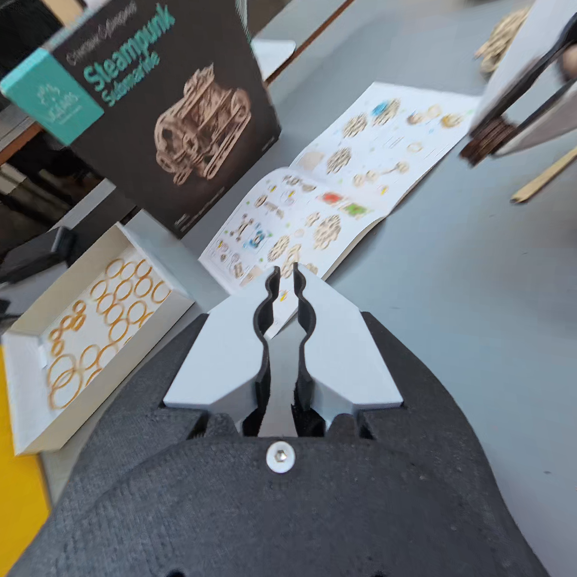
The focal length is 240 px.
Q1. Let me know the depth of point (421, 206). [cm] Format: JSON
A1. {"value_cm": 21.5}

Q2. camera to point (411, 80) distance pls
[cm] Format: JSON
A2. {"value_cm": 28.4}

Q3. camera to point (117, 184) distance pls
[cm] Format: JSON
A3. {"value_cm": 23.0}

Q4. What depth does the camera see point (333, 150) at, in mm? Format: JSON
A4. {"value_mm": 278}

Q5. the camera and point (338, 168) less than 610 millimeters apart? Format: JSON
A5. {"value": true}

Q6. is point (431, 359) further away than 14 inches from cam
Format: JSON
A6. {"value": false}

